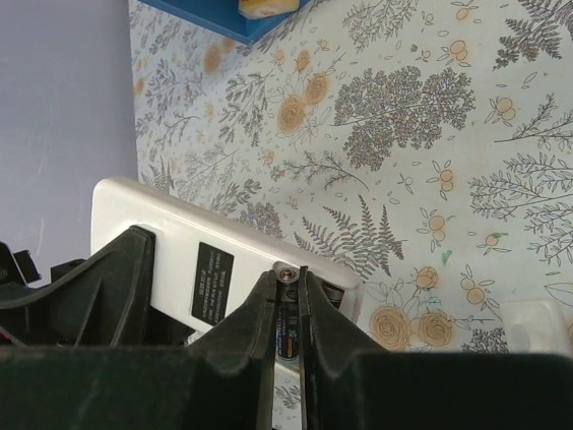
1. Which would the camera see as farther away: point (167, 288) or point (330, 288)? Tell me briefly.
Farther: point (167, 288)
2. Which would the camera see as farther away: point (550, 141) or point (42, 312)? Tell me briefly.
Farther: point (550, 141)
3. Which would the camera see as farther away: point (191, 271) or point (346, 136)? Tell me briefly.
Farther: point (346, 136)
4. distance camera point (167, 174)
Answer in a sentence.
It's roughly 0.620 m from the lens.
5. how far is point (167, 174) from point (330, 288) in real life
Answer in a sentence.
It comes to 0.523 m.
